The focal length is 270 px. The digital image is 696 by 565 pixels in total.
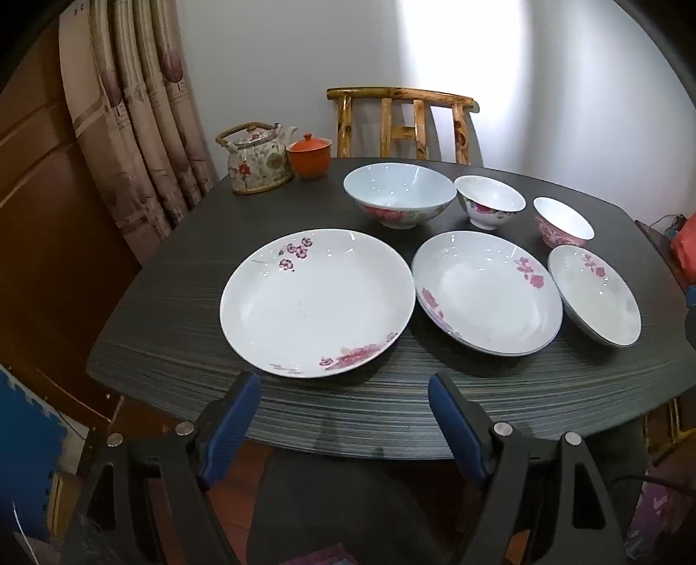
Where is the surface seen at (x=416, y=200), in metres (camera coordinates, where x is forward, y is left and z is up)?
(0.367, -0.108, 0.147)

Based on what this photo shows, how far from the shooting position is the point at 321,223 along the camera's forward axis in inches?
14.81

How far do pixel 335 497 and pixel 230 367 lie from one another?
14.8 cm

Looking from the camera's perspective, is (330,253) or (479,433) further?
(330,253)

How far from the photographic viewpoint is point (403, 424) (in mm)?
188

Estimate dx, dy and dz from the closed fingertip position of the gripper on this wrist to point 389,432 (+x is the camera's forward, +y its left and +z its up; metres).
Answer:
(0.055, -0.036, -0.067)

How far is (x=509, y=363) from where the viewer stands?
8.28 inches

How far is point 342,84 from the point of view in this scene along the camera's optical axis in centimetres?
57.9

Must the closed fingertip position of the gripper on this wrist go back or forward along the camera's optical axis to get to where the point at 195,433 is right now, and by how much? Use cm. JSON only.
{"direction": "back", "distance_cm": 6.4}

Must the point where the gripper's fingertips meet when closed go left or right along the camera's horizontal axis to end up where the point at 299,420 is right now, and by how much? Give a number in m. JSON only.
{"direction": "left", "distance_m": 0.035}

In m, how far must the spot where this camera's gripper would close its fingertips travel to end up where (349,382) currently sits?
0.092

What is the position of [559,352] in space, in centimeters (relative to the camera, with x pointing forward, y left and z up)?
(20.7, -22.6, -5.5)

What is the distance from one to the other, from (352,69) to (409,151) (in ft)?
0.985

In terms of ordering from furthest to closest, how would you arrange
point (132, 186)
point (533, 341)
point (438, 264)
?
point (132, 186) → point (438, 264) → point (533, 341)

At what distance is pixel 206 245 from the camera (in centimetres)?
36.9

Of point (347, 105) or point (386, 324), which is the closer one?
point (386, 324)

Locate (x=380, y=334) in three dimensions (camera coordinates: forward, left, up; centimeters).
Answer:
(22.8, -3.2, -3.0)

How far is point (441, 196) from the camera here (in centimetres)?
33.2

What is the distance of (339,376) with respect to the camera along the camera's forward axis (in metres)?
0.220

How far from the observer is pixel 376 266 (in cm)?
28.0

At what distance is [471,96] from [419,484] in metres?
0.859

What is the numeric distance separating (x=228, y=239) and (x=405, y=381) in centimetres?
31.9

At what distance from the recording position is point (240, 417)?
0.286 feet

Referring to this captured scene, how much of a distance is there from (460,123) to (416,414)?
0.709 metres

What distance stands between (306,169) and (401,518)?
530mm

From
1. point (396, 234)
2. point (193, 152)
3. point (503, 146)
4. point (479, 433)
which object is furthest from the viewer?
point (193, 152)

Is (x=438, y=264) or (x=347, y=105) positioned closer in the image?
(x=438, y=264)
